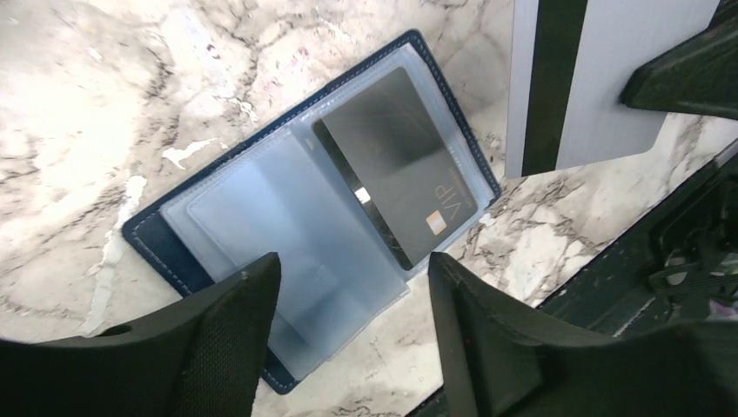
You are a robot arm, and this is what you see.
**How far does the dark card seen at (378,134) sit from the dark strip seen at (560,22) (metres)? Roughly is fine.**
Straight line: 0.09 m.

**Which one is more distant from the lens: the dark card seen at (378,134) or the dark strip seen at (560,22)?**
The dark card is further away.

